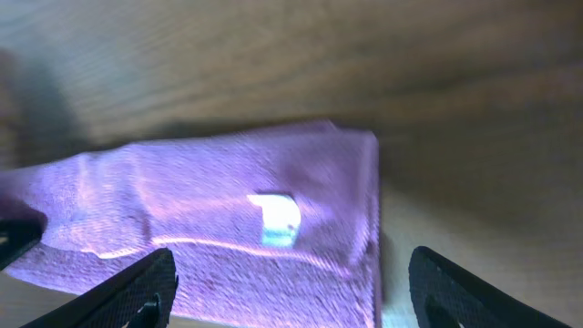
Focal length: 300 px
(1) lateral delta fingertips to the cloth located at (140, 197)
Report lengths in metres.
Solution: 0.096 metres left.
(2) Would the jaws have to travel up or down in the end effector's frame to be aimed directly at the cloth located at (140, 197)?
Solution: It's down in the gripper's frame.
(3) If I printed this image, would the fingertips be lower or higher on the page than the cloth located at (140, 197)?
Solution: In the image, the fingertips appear lower than the cloth located at (140, 197).
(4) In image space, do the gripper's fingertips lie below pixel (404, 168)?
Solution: Yes.
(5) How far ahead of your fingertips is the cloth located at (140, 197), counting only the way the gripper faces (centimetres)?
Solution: It's 9.1 centimetres.
